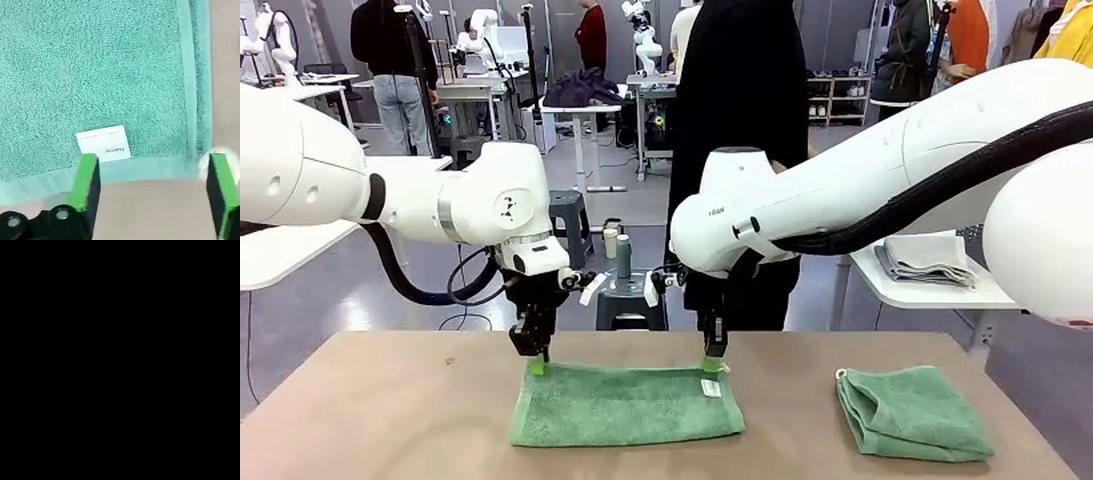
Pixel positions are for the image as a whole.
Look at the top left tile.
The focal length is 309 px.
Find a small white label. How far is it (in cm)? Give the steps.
Pixel: (101, 143)
Edges: (81, 149), (127, 141)
Apparent size = sqrt((127 - 81)^2 + (149 - 141)^2) = 47 px
Real size: about 3.5 cm
Distance from the camera = focal length * real size / apparent size = 309 * 3.5 / 47 = 23.0 cm
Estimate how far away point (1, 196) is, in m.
0.233
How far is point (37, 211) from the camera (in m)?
0.238
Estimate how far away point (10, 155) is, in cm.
22.0
